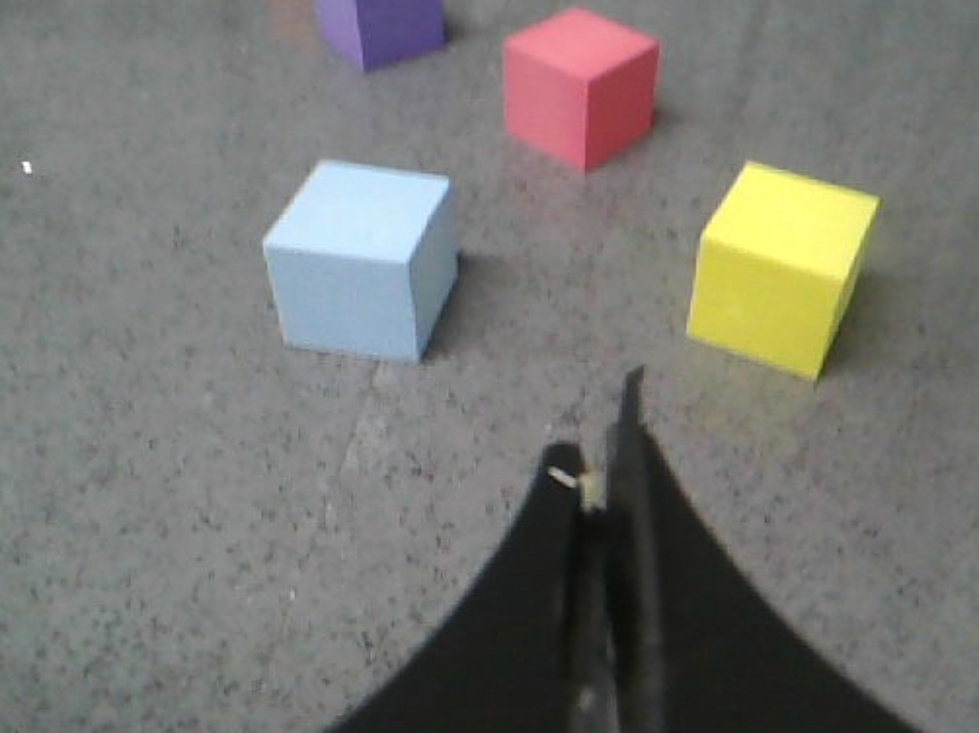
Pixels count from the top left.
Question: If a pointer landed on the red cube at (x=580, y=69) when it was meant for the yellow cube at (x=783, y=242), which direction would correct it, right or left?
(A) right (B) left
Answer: (A)

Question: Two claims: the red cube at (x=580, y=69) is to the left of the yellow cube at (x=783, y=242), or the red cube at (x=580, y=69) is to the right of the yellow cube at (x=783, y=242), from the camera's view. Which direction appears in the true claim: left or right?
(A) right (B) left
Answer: (B)

